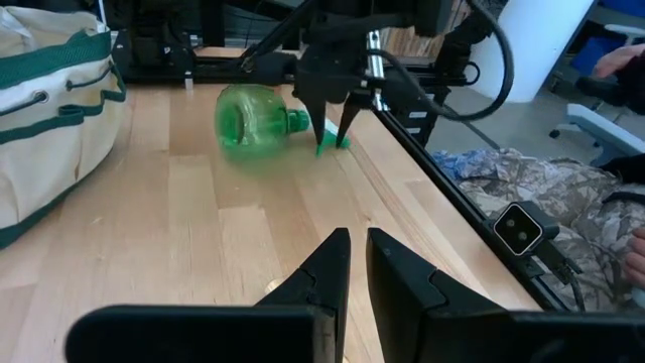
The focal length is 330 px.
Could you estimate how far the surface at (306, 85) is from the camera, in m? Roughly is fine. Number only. 0.32
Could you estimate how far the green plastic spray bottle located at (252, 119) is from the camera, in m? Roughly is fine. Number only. 0.37
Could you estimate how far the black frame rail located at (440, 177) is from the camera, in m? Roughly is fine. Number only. 0.45
